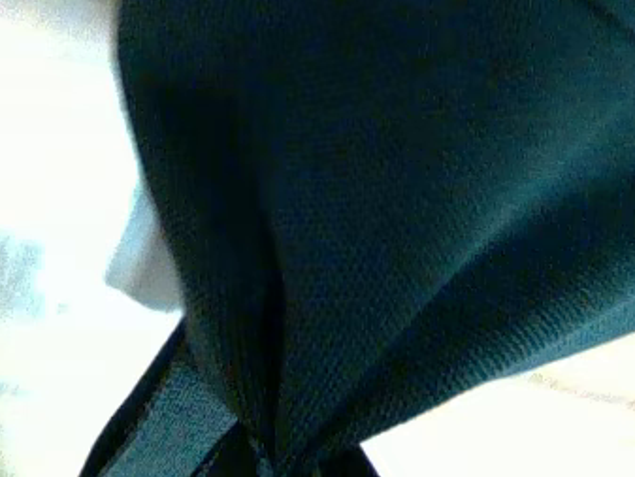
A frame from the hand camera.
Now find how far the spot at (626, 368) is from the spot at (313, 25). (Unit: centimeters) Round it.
Just about 14cm.
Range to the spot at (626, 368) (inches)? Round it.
It's 7in away.
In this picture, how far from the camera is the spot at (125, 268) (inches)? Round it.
Depth: 5in.
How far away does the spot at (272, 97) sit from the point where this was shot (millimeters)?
Looks like 113mm.
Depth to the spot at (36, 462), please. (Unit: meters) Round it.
Somewhere near 0.17m.
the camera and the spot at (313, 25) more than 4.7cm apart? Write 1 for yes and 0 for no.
1
